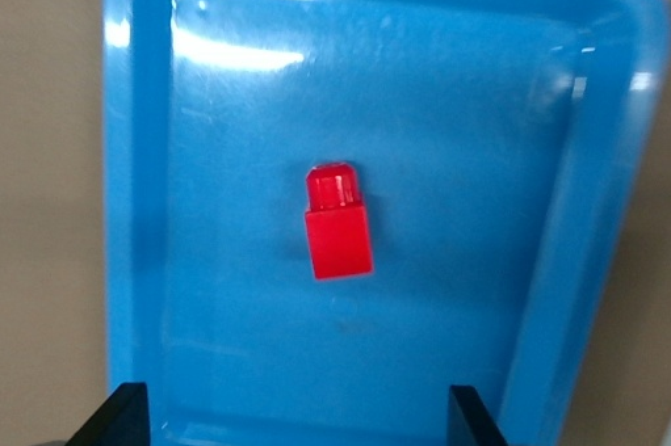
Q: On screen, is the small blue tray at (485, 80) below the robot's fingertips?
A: No.
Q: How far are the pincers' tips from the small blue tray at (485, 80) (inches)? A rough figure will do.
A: 8 in.
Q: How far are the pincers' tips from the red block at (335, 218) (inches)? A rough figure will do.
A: 4 in.
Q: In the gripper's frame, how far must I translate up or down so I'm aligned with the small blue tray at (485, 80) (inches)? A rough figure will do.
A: 5 in up.
